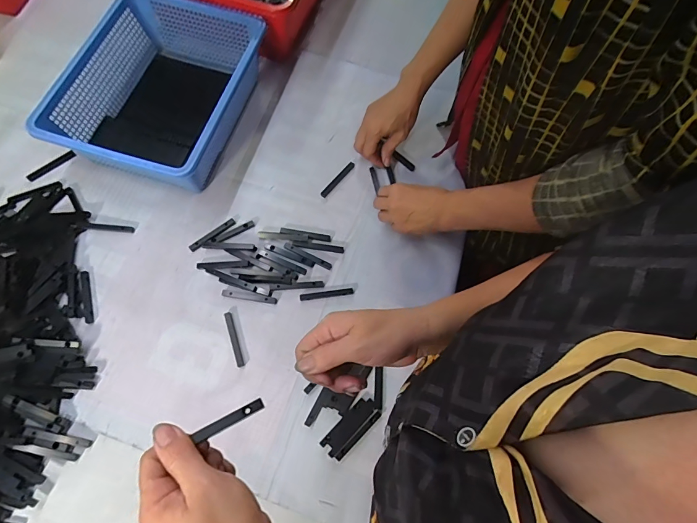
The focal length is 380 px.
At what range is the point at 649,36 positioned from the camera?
0.230 metres

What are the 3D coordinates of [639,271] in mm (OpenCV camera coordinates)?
(167, 6, 218)

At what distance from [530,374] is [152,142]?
606 millimetres

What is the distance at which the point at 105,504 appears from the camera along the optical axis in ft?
1.507

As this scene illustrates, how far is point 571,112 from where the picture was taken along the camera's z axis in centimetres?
32.4

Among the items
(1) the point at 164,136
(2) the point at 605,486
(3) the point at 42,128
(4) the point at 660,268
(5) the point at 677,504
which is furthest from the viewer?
(1) the point at 164,136

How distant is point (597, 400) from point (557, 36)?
0.839 feet

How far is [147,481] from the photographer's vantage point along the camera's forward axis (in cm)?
26.0

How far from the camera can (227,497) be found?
25.1cm

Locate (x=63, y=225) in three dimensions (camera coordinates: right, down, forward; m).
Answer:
(-0.423, -0.053, 0.568)

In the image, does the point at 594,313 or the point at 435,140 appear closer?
the point at 594,313

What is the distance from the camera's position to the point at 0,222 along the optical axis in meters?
0.566

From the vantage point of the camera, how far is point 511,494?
7.84 inches

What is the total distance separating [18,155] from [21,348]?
1.094 ft

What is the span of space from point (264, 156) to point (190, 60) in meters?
0.240

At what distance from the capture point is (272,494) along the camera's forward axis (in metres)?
0.460

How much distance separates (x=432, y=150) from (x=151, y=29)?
1.701 feet

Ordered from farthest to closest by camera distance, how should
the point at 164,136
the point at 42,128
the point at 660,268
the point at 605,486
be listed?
1. the point at 164,136
2. the point at 42,128
3. the point at 660,268
4. the point at 605,486

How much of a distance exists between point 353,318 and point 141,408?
13.66 inches

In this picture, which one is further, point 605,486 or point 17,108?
point 17,108

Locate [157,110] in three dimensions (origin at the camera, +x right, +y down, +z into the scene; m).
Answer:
(-0.304, -0.240, 0.607)

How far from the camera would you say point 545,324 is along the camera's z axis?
0.235m
